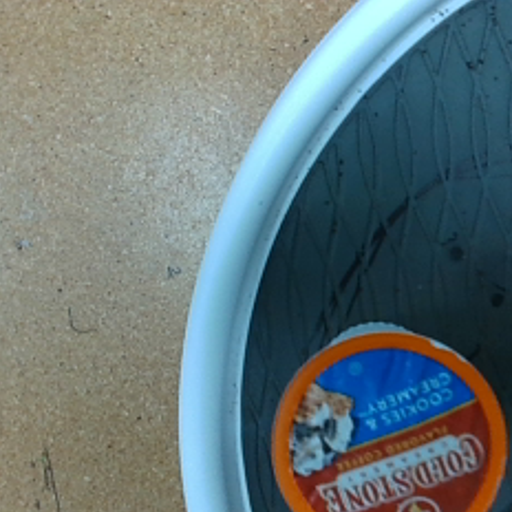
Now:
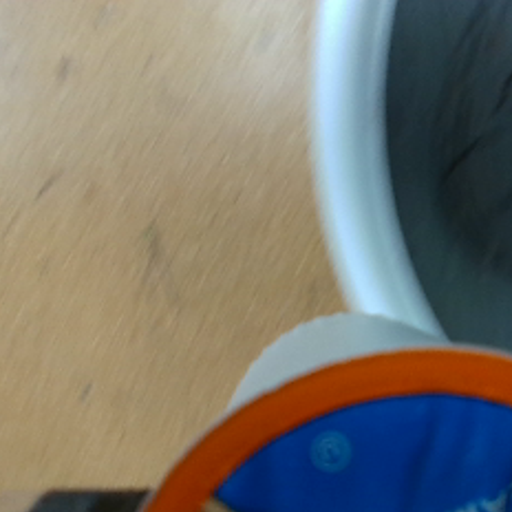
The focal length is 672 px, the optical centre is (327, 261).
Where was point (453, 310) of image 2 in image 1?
out of view
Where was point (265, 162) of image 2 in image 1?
[167, 386]
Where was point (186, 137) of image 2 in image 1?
[90, 363]
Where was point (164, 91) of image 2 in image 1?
[71, 321]
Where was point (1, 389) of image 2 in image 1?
out of view
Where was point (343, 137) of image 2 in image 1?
[198, 430]
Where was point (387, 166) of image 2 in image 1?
[242, 449]
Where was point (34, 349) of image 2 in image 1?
out of view
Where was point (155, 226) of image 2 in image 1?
[53, 449]
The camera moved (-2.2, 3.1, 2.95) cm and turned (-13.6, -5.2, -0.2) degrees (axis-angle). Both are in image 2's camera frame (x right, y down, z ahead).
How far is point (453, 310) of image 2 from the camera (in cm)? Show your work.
In image 1: out of view, so can't triangulate
Depth by eye: about 18.9 cm
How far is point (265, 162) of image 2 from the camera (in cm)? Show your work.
In image 1: (167, 386)
Lens distortion: small
Without the rotation = (167, 386) rotated by (13.6, 5.2, 0.2) degrees = (232, 224)
Parallax in y = 224 - 162 = 62 px
Pixels from centre = 224 - 261 = -37 px
Depth = (focal length * move down - pixels from centre * move ahead) / parallax = (672 * 3.1 - (-37) * 2.95) / 62 = (2083.2 - (-109.15)) / 62 = 2192.35 / 62 = 35.4 cm
